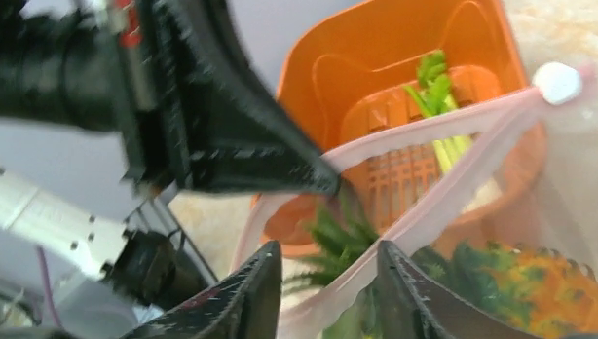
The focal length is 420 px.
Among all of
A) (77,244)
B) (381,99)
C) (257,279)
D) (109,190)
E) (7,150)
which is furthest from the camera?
(109,190)

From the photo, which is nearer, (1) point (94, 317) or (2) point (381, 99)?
(2) point (381, 99)

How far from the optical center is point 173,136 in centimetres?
21.3

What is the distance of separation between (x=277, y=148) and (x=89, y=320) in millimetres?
669

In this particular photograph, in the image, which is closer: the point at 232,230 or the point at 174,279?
the point at 174,279

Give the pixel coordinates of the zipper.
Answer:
[433,124]

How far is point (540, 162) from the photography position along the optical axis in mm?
292

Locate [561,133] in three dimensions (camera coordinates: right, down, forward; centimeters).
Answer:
(32.0, -4.4, 48.4)

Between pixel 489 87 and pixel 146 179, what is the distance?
0.495 meters

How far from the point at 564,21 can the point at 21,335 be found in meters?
0.740

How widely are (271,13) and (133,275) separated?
0.572 m

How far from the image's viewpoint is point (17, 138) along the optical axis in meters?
0.720

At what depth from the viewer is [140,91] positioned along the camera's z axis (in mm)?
197

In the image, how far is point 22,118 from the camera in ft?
0.778

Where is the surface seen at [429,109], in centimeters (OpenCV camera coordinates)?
(17.4, -8.0, 55.2)

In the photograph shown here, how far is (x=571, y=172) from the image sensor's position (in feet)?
1.468

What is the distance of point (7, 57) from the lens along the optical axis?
0.730ft

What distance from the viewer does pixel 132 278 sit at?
0.521 m
